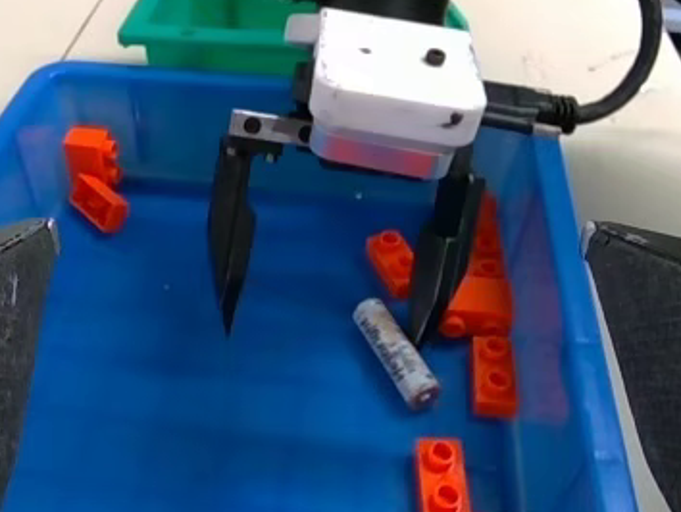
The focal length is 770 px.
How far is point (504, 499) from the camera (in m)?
0.25
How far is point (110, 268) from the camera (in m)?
0.34
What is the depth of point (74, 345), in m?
0.30
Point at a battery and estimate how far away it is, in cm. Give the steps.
Pixel: (397, 355)
Edges: (362, 302), (429, 403)
Span in the image = √((429 − 362)² + (403 − 302)²) = 121 px
True span ≈ 4.7 cm
Distance = focal length × true span ÷ span in the image = 770 × 4.7 ÷ 121 = 29.9 cm
